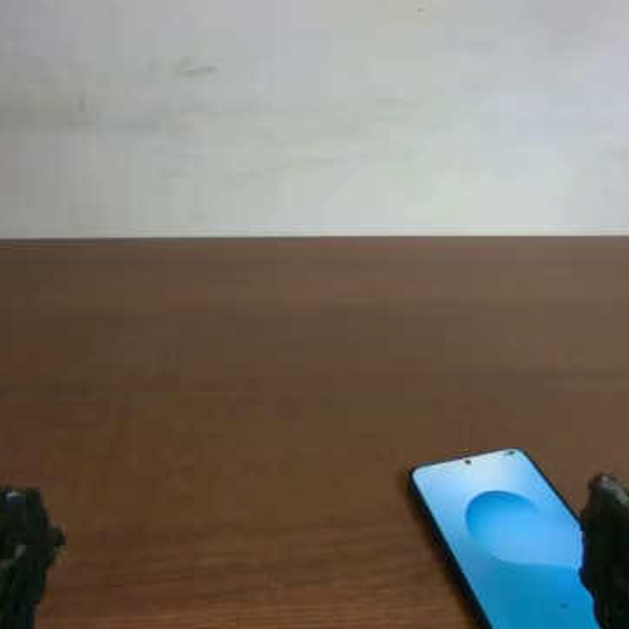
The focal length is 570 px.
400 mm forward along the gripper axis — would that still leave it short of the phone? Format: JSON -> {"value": false}
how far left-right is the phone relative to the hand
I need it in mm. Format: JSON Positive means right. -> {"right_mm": 97}
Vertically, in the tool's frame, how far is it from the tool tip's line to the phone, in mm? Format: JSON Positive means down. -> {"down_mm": 156}
